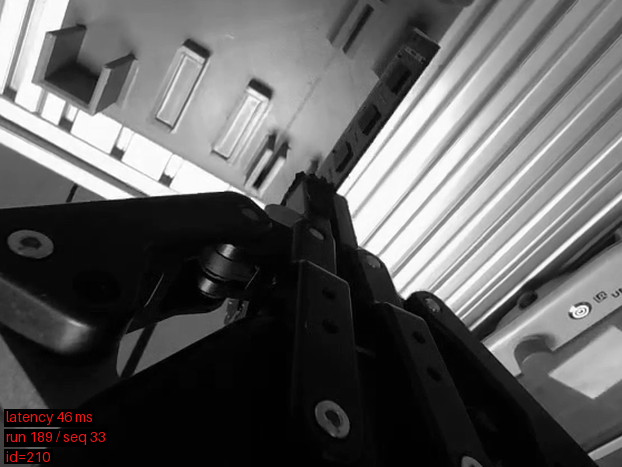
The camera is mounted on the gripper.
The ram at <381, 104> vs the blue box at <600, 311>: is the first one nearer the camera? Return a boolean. true
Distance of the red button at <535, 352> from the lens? 34.4 cm
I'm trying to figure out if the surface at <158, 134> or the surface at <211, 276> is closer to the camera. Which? the surface at <211, 276>
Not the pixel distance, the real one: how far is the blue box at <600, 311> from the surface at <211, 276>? 35.0 cm
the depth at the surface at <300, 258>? 10.2 cm
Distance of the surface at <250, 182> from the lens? 30.3 cm
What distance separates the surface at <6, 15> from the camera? 27.4 cm
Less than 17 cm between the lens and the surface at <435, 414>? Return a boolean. true
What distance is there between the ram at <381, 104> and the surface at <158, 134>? 19.9 cm
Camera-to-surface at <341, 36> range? 26.7 cm
